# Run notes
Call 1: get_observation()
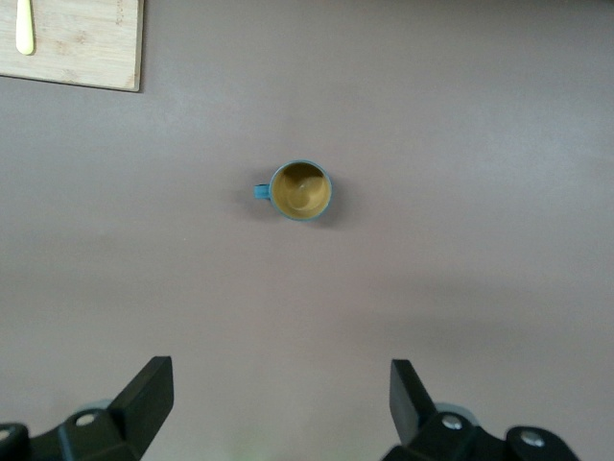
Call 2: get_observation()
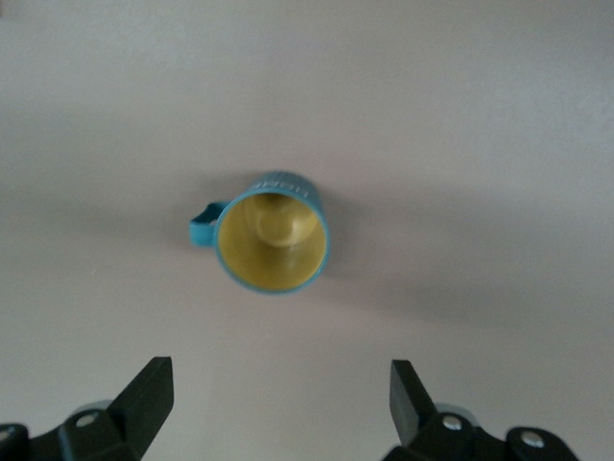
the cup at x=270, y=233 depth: 36.1 cm
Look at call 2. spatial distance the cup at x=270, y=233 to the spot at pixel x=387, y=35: 20.2 cm
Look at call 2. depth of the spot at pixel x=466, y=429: 10.1 cm
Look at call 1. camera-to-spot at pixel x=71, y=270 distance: 61.2 cm
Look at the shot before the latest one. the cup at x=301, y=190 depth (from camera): 58.5 cm
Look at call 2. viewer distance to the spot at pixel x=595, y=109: 32.2 cm
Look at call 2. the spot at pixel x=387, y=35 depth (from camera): 30.7 cm
